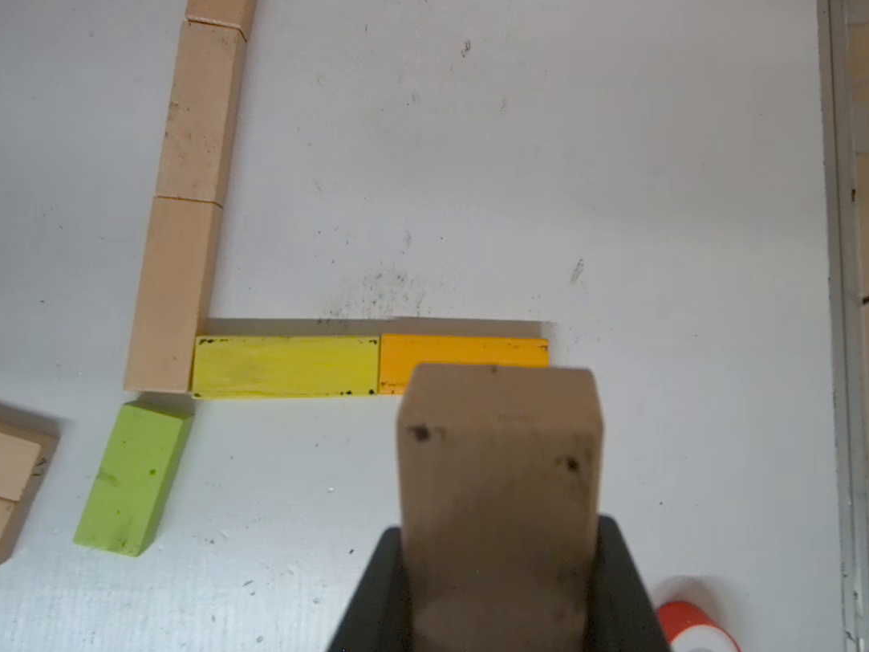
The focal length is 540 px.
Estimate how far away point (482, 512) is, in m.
0.078
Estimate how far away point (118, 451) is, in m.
0.260
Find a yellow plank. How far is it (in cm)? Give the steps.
Position in the image: (245, 367)
Edge pixels: (193, 367), (377, 367)
Apparent size = 377 - 193 = 184 px
Actual size ≈ 9.2 cm
Distance from the camera = focal length * actual size / apparent size = 540 * 9.2 / 184 = 27.0 cm
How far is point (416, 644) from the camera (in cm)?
8.4
